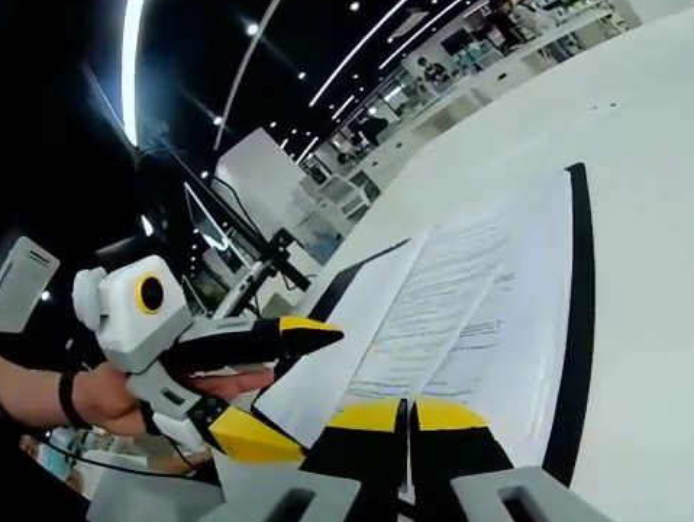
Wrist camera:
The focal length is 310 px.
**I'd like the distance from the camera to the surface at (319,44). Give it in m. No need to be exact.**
3.98m

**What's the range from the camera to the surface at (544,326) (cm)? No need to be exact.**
14cm

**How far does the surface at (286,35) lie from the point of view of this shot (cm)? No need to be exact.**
339cm

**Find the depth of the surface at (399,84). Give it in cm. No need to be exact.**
504cm

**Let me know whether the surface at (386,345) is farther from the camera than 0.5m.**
No

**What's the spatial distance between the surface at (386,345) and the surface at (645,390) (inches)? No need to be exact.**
8in

